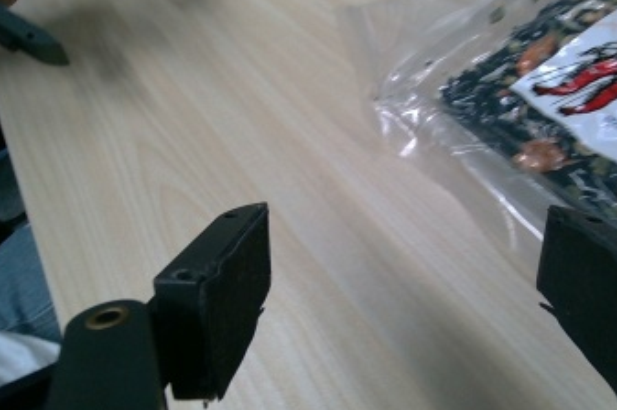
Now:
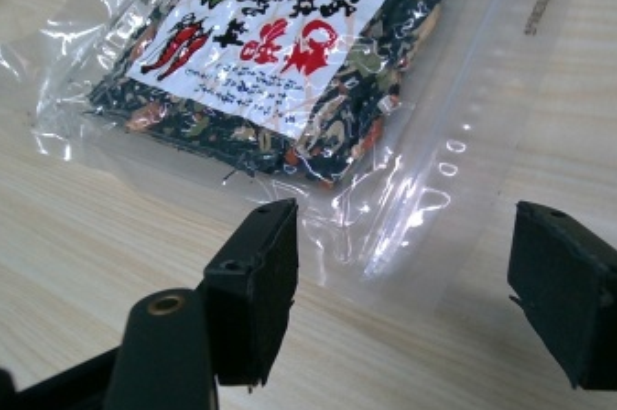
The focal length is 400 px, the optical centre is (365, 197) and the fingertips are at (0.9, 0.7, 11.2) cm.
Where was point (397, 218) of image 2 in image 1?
out of view
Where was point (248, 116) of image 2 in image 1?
out of view
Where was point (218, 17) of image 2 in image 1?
out of view
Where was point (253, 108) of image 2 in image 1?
out of view
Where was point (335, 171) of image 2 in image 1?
out of view
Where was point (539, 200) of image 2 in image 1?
out of view
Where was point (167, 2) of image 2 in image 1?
[575, 13]
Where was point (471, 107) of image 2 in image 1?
out of view
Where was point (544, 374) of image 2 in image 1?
out of view
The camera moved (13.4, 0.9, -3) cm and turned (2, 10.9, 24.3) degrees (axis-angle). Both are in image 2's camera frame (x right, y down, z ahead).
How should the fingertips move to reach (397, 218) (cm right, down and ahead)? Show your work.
Match in image 1: out of view, so can't triangulate
Depth by eye ~ 15.0 cm
Right of the camera = (x - centre x) * depth / focal length = (397 - 365) * 15.0 / 400 = 1.2 cm
Down from the camera = (y - centre y) * depth / focal length = (218 - 197) * 15.0 / 400 = 0.8 cm
Offset = (right, down, depth) - fingertips = (1.2, 0.8, 15.0) - (0.9, 0.7, 11.2) = (0.3, 0.1, 3.8) cm
Between the fingers? no
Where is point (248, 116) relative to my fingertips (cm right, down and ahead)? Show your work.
Match in image 1: out of view, so can't triangulate
Depth by eye ~ 17.3 cm
Right of the camera = (x - centre x) * depth / focal length = (248 - 365) * 17.3 / 400 = -5.1 cm
Down from the camera = (y - centre y) * depth / focal length = (116 - 197) * 17.3 / 400 = -3.5 cm
Offset = (right, down, depth) - fingertips = (-5.1, -3.5, 17.3) - (0.9, 0.7, 11.2) = (-6.0, -4.2, 6.1) cm
Between the fingers? no
